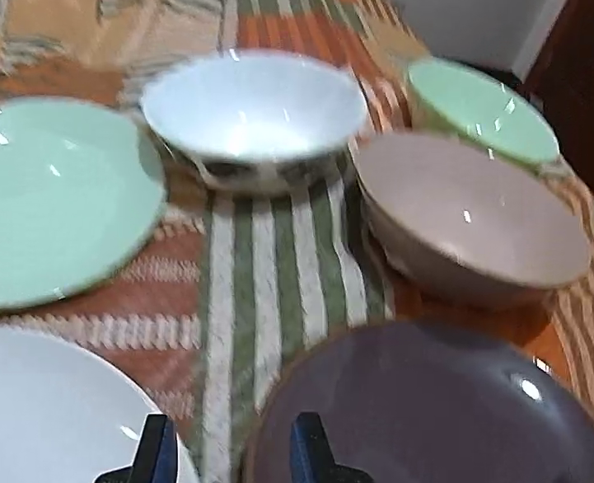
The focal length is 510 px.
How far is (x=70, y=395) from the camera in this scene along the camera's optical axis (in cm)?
20.0

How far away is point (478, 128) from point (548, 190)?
136 mm

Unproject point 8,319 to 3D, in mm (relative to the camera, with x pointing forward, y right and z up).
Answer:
(227, -147, -37)

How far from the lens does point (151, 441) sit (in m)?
0.097

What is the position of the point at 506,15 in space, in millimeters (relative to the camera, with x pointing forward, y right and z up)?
(2007, 965, 1039)

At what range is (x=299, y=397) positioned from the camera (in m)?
0.213

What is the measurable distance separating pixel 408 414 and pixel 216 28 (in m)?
0.474

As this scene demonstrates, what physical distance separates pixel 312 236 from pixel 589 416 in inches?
7.44

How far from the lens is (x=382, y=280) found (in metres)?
0.283

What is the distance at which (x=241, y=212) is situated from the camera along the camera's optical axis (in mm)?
306

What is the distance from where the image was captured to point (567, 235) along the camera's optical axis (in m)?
0.297

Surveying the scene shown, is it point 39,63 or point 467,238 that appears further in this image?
point 39,63

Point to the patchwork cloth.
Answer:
(277, 263)

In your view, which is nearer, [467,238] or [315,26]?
[467,238]

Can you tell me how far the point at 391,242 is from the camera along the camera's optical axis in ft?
0.870

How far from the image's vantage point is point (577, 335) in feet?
0.981

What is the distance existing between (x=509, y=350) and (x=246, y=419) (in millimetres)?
146
